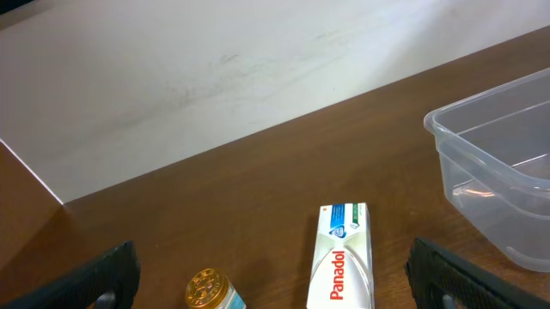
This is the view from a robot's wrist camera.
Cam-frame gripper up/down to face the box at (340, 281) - down
